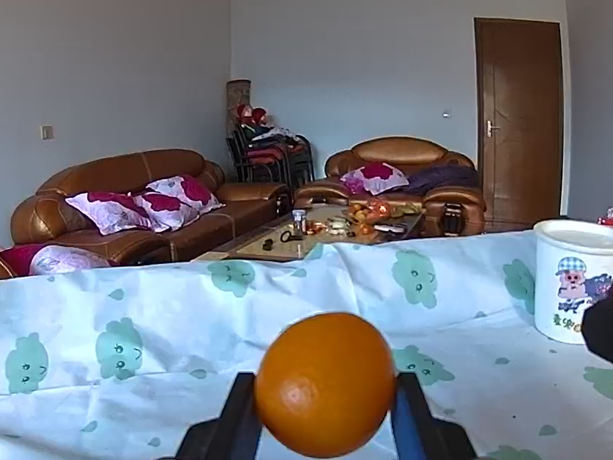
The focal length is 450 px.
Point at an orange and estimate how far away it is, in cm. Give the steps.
Position in the image: (324, 391)
Opposite edges: (266, 351), (385, 416)
Span in pixels = √((385 − 266)² + (416 − 351)²) = 136 px
True span ≈ 3.3 cm
Depth = focal length × true span ÷ span in pixels = 450 × 3.3 ÷ 136 = 10.9 cm
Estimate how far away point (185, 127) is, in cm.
386.1
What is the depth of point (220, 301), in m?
0.388
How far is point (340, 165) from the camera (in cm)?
407.3
